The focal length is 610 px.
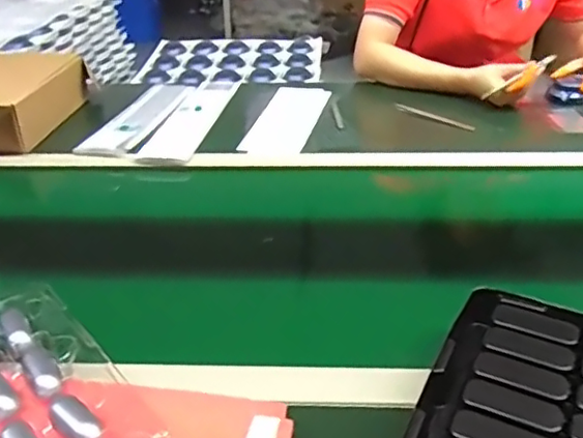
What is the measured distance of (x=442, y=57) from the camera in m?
1.28

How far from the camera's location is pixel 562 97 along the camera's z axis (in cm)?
108.6

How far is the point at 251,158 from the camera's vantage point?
2.976ft

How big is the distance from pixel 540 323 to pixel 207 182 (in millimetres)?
533

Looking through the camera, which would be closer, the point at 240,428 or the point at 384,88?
the point at 240,428

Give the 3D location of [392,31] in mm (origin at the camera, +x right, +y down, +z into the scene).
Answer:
(206, -380, 1240)

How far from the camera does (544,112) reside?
3.408 ft

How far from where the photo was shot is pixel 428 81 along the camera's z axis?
1129 mm

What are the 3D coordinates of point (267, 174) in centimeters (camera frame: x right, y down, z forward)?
(-3.5, -6.6, 89.8)

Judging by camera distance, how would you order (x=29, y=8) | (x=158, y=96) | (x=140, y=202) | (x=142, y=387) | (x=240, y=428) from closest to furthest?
(x=240, y=428) → (x=142, y=387) → (x=140, y=202) → (x=158, y=96) → (x=29, y=8)

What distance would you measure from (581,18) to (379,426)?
3.649 ft

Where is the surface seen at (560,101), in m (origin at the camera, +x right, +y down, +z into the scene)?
(0.477, -0.207, 1.084)

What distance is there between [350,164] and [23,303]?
506 millimetres

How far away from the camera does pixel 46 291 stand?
0.58 metres

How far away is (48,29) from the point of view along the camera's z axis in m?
1.37

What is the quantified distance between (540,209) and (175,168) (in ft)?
1.90

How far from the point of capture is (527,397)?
0.43 m

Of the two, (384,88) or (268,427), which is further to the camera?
(384,88)

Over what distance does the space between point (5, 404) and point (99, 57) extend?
53.74 inches

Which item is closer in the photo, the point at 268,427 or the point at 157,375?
the point at 268,427

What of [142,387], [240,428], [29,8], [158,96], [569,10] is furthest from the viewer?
[29,8]

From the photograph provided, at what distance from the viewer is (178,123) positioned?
1.01 m

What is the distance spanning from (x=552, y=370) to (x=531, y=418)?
52mm
